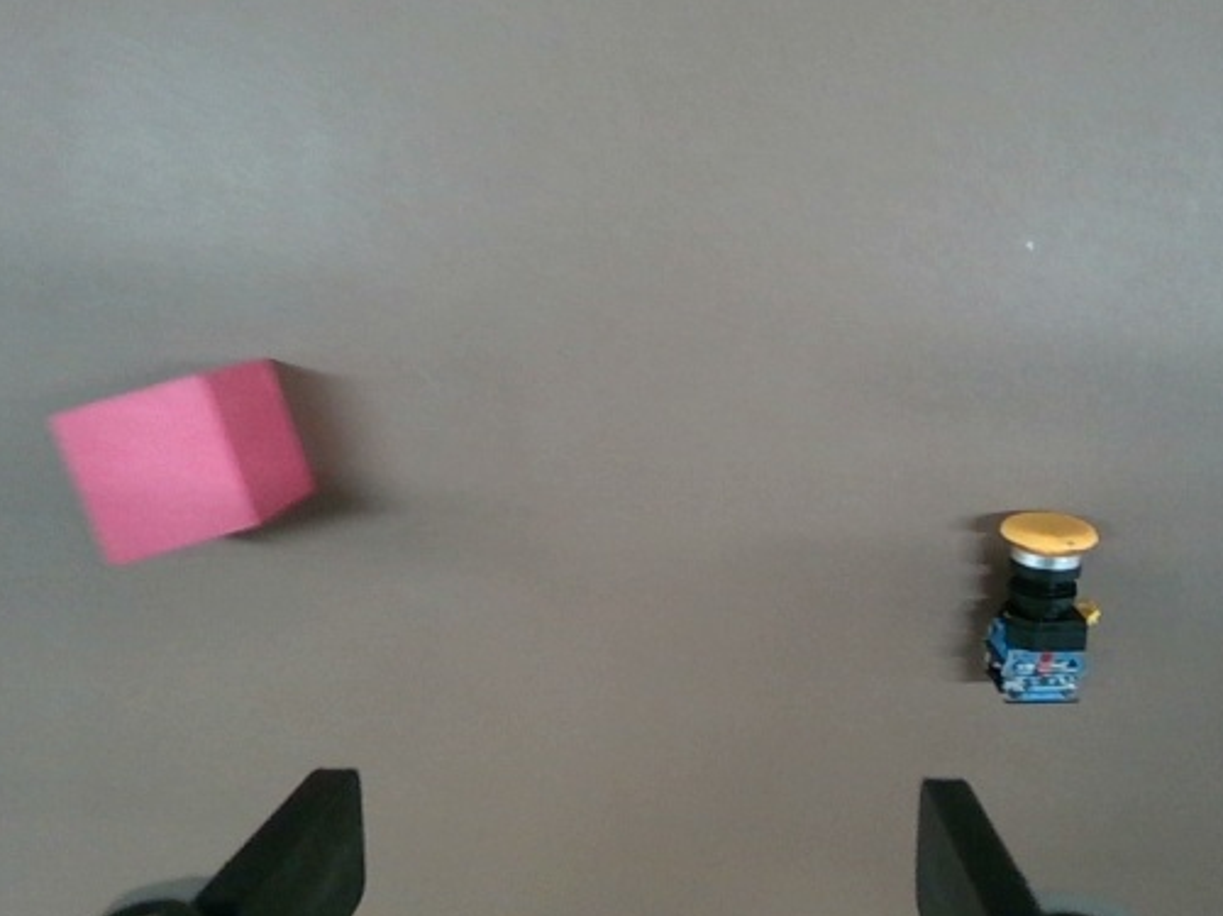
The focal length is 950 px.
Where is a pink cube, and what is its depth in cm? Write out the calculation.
Location: (191, 460)
Edges: (162, 385), (205, 538)
Size in the image = √((205 - 162)² + (538 - 385)²) = 159 px
Physical size ≈ 5.7 cm
Distance from the camera = focal length · physical size / size in the image = 950 · 5.7 / 159 = 34.1 cm
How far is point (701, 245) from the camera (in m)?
0.388
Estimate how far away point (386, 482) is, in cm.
40.5
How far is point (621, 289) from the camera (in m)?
0.391
